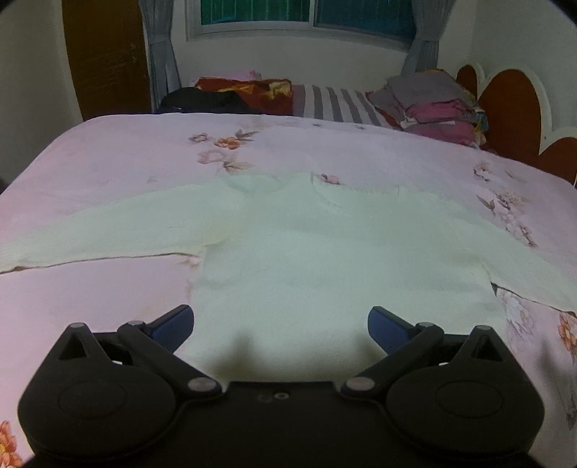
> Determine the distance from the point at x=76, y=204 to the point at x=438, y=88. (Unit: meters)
1.724 m
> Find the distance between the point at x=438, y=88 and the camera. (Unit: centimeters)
117.7 cm
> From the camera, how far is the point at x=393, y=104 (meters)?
1.351 m
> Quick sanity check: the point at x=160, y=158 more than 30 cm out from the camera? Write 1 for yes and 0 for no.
1
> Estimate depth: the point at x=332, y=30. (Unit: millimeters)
1403 mm
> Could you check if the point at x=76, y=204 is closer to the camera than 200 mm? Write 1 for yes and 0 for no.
0
